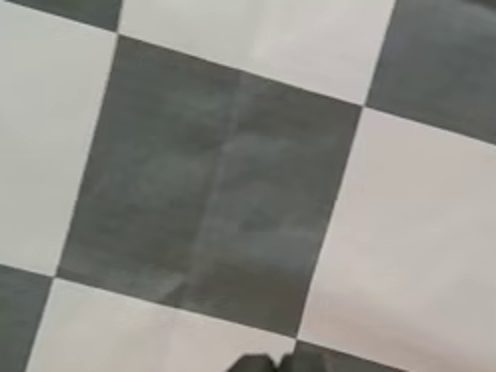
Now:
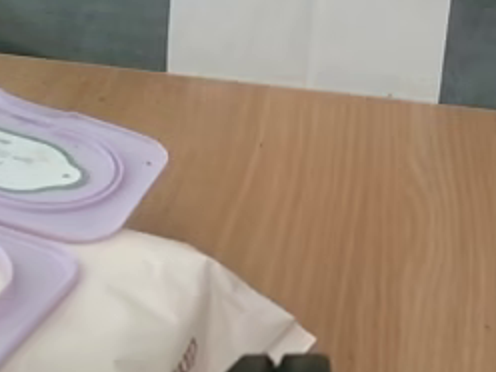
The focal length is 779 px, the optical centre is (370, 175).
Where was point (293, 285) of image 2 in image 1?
out of view
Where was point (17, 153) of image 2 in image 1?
out of view
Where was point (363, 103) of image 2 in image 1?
out of view
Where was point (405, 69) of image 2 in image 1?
out of view
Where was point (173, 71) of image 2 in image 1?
out of view
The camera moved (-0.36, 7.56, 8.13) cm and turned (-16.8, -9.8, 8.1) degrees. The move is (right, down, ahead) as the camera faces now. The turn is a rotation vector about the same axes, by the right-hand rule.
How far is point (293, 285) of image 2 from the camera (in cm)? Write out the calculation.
In image 1: out of view, so can't triangulate
Estimated depth ≈ 30.9 cm
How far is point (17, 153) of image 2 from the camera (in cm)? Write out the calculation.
In image 1: out of view, so can't triangulate
Estimated depth ≈ 25.7 cm
